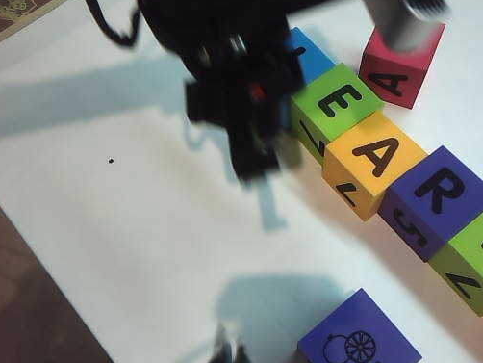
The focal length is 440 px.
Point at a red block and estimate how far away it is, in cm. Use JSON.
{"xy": [394, 75], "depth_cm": 34.7}
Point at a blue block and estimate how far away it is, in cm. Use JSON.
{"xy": [316, 62], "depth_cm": 33.9}
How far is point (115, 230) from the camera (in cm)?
34.7
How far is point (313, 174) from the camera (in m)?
0.357
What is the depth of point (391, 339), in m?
0.256
